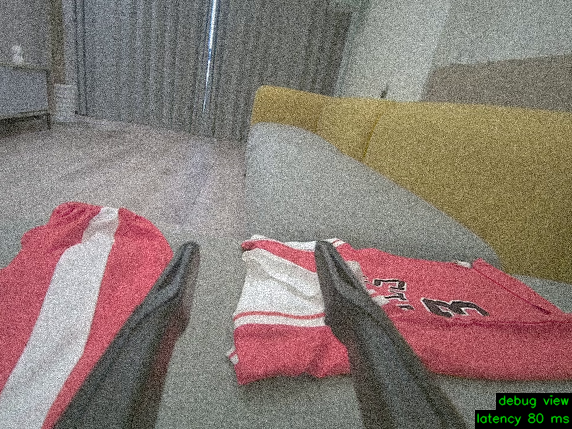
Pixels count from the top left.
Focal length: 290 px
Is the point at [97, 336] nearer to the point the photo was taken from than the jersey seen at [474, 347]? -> Yes
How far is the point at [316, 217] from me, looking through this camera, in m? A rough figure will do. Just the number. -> 0.64
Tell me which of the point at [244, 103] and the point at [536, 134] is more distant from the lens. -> point at [244, 103]
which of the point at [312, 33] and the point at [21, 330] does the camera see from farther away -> point at [312, 33]
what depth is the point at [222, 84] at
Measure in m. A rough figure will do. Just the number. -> 3.36
